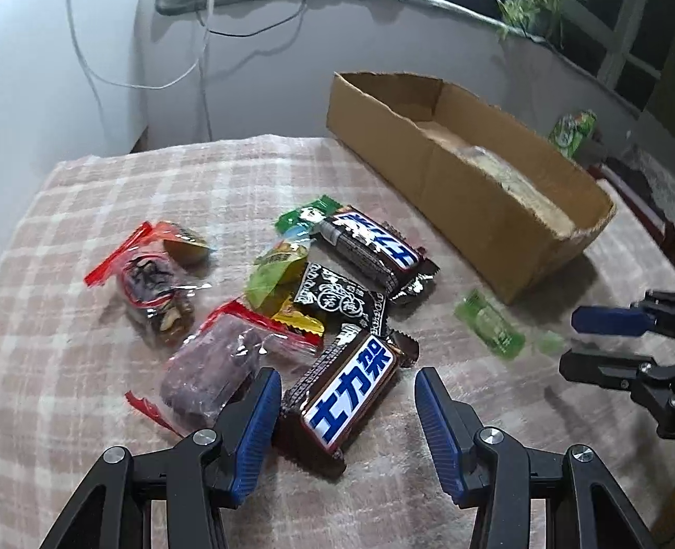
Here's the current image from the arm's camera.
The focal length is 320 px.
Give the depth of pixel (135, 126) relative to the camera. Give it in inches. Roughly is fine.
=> 20 in.
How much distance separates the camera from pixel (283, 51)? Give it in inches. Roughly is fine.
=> 21 in.
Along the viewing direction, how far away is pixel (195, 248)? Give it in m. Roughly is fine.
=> 0.17 m.
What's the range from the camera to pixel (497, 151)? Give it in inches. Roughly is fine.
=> 12 in.
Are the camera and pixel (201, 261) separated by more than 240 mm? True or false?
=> False.
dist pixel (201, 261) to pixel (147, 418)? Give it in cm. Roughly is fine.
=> 10 cm.
